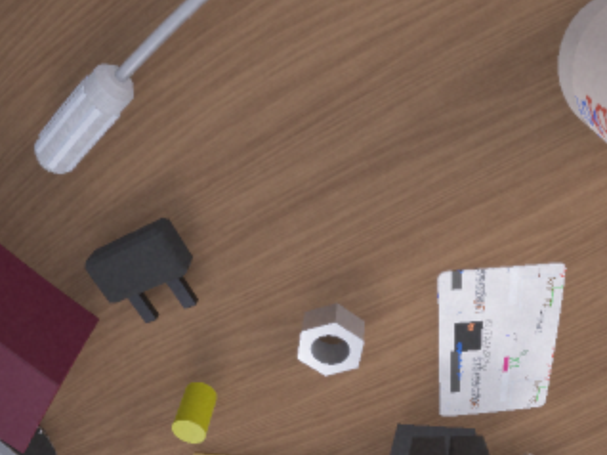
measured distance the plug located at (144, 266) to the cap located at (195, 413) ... 8 centimeters.
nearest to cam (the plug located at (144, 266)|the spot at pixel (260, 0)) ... The spot at pixel (260, 0).
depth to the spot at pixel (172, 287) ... 22 centimeters.
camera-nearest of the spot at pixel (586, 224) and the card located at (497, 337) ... The spot at pixel (586, 224).
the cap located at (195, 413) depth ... 23 centimeters.
